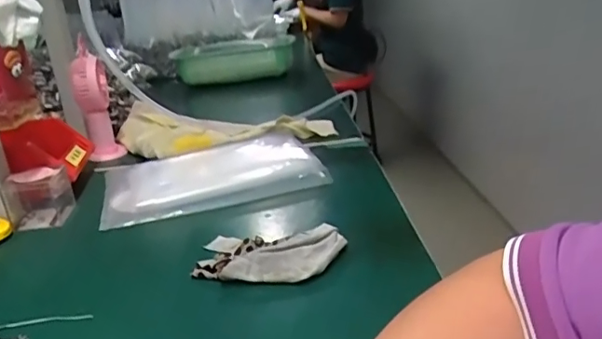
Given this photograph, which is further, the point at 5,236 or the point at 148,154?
the point at 148,154

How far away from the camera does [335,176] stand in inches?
24.84

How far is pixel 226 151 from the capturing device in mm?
712

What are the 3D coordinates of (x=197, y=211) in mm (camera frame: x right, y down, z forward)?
(-114, 47, 583)

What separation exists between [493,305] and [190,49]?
137.2 centimetres

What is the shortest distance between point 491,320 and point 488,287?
2.4 cm

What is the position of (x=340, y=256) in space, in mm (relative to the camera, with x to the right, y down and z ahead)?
(36, 79, 480)

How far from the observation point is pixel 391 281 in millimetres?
471

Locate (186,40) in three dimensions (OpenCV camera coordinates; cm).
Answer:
(-32.6, -36.9, 151.6)

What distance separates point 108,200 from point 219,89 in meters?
0.754

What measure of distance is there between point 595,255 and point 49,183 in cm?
53.3

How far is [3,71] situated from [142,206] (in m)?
0.197

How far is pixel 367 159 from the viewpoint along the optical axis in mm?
705

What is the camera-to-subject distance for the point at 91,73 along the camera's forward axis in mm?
767

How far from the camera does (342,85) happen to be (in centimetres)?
233.9

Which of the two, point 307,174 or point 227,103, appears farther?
point 227,103

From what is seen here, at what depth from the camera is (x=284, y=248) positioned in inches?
18.21

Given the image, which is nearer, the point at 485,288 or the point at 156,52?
the point at 485,288

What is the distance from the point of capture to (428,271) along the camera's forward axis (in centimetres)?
46.4

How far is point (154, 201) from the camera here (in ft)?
1.995

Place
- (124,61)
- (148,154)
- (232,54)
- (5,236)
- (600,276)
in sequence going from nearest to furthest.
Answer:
(600,276) → (5,236) → (148,154) → (124,61) → (232,54)

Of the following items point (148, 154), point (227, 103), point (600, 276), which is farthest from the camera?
point (227, 103)

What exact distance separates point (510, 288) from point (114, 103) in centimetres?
76.9
